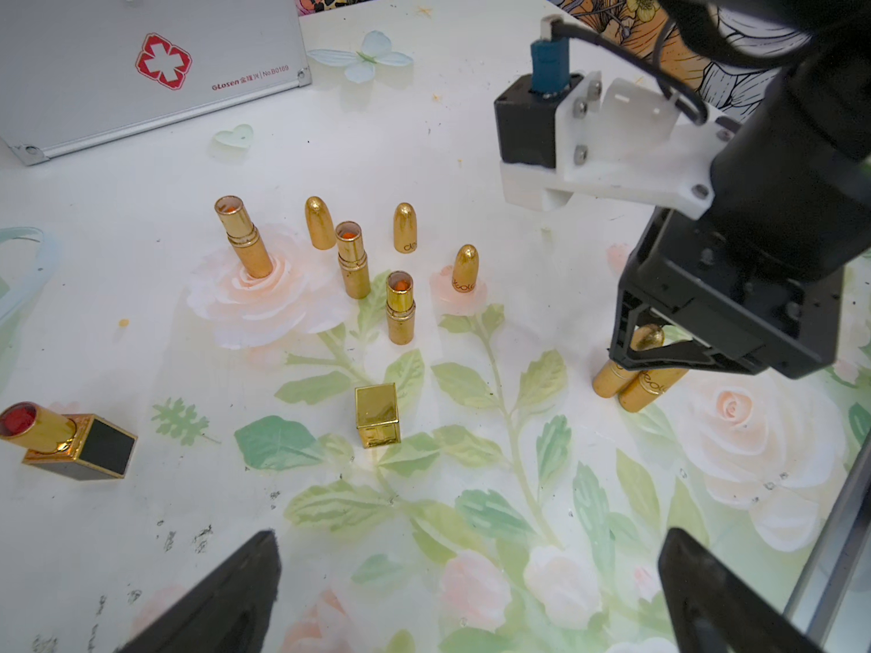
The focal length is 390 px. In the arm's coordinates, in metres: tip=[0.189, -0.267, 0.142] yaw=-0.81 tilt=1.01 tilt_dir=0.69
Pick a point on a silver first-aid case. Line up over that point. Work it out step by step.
Silver first-aid case: pixel (72, 73)
Where the gripper would land: (446, 569)
Gap right in the picture ≈ -0.305 m
Gap up in the picture ≈ 0.313 m
Picture right, in the arm's axes = (cos(yaw), sin(yaw)) = (cos(-0.81), sin(-0.81)) = (0.689, -0.724)
Picture up, in the arm's axes = (-sin(yaw), cos(yaw)) = (0.724, 0.689)
Move = gap right × picture right + gap up × picture up = -0.305 × (0.689, -0.724) + 0.313 × (0.724, 0.689) = (0.016, 0.436) m
Target = tip + move = (0.189, -0.267) + (0.016, 0.436) = (0.205, 0.169) m
Distance to move = √(0.016² + 0.436²) = 0.436 m
Lined up before the move (within 0.02 m)? 0.436 ≥ 0.02, so no
